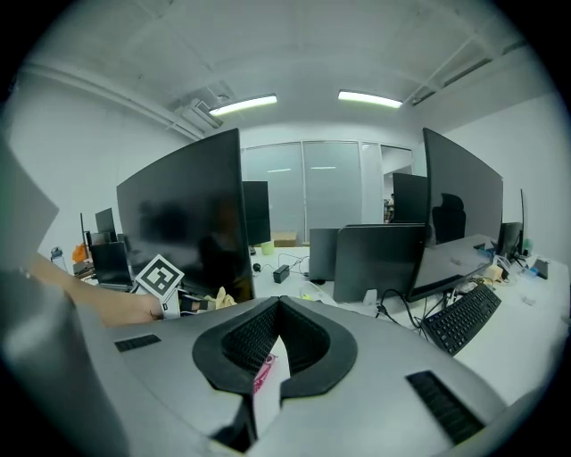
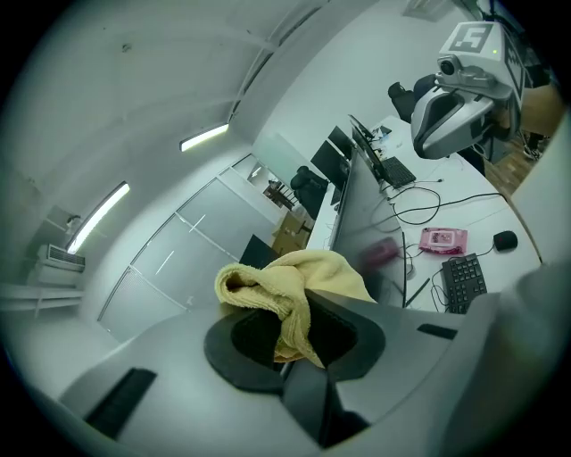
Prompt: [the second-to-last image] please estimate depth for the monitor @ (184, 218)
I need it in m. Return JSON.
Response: {"answer_m": 0.27}

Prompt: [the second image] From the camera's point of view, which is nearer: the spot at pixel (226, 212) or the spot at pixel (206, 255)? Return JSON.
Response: {"answer": "spot at pixel (206, 255)"}

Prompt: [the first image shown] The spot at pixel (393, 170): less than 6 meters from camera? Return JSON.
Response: {"answer": true}

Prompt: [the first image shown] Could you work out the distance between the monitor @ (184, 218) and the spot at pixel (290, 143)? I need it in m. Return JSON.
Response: {"answer_m": 2.82}

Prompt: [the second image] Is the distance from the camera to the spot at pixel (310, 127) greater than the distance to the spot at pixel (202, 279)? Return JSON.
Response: {"answer": true}

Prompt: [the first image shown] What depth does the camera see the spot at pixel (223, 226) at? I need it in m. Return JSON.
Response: {"answer_m": 0.25}

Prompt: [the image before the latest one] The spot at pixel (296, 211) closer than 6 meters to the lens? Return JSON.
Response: {"answer": true}

